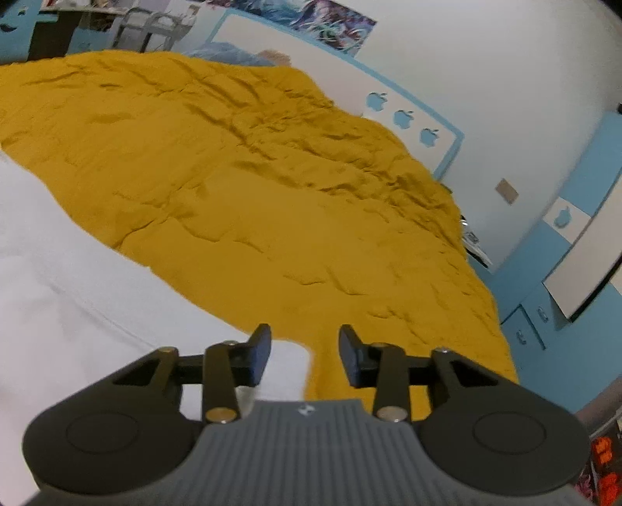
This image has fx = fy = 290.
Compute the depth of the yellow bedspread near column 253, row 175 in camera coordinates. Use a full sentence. The camera depth at the yellow bedspread near column 253, row 175 is 48.2 cm.
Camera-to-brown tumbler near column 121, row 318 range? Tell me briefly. The camera can't see the brown tumbler from here.
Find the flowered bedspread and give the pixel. I can't answer that: there isn't a flowered bedspread in the photo.
